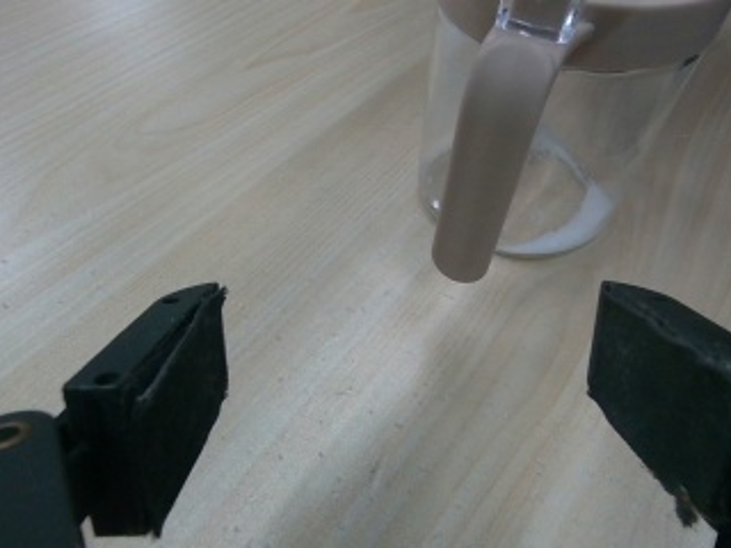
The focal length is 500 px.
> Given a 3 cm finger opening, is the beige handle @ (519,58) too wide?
nope
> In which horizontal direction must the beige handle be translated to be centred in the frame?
left
